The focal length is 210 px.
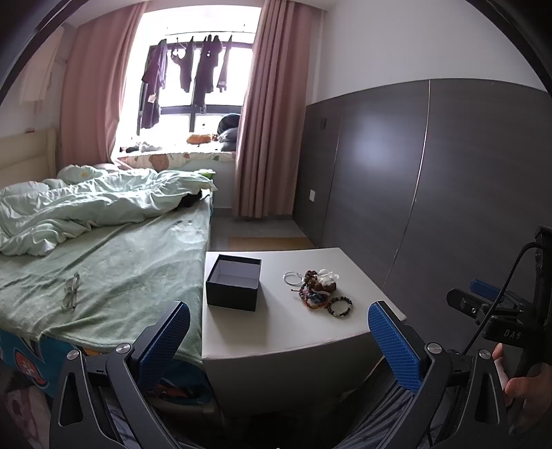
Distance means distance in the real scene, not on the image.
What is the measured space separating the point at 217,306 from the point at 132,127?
293.0 cm

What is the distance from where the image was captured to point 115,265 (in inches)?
18.14

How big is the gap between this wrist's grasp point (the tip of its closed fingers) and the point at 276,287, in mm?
376

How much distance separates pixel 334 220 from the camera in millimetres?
1405

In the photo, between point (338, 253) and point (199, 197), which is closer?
point (338, 253)

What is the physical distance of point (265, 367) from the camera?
33.5 cm

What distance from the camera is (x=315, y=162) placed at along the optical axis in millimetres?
1647

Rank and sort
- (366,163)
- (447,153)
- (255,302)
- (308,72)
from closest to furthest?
1. (255,302)
2. (447,153)
3. (366,163)
4. (308,72)

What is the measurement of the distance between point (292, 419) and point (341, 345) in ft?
1.310

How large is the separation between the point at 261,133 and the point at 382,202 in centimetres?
123.3

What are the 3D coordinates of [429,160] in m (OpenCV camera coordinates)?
(0.598, -0.317, 0.641)

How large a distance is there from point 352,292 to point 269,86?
1.779m

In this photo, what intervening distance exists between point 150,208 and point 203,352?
27.39 inches

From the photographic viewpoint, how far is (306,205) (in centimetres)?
185.3

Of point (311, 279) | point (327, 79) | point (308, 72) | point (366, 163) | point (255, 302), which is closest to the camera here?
point (255, 302)

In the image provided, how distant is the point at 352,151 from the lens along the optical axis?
3.815 ft

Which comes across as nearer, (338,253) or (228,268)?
(228,268)

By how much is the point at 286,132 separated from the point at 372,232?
1.252m

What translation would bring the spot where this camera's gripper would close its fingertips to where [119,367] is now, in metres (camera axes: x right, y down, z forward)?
(-0.057, 0.011, -0.080)

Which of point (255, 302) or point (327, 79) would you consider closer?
point (255, 302)

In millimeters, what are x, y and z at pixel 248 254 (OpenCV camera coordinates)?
(-87, 41, 626)

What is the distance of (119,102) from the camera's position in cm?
121.3

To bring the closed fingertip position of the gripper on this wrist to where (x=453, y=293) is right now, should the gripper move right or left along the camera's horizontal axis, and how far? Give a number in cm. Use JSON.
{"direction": "right", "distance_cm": 17.5}

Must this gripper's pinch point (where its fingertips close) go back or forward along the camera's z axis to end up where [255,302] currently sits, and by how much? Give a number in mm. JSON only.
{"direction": "forward", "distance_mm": 277}

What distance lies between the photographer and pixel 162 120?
2.213 m

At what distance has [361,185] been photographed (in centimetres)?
110.1

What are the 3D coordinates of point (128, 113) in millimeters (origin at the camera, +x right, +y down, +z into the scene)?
(-1863, -1582, 1815)
